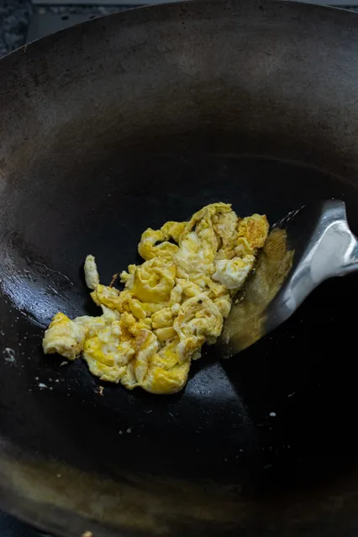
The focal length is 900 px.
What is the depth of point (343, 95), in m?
0.62
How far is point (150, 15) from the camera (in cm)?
61.4
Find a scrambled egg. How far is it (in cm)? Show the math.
Pixel: (164, 301)
Edge pixels: (90, 368), (260, 215)
Apparent size = sqrt((260 - 90)**2 + (368 - 215)**2) = 229 px
Actual size ~ 14.5 cm
Depth = focal length * actual size / apparent size = 900 * 14.5 / 229 = 57.0 cm
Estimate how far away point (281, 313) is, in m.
0.54
